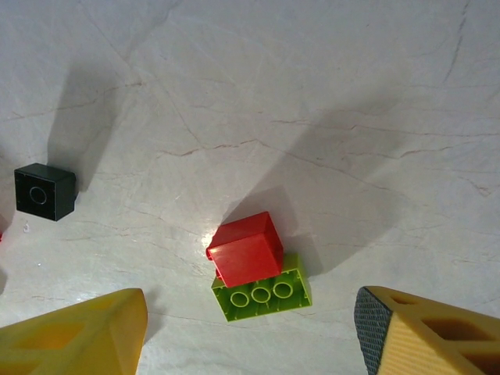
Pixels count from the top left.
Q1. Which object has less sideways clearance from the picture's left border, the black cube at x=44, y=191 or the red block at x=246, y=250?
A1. the black cube

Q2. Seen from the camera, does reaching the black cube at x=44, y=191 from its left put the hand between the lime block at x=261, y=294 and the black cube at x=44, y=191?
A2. no

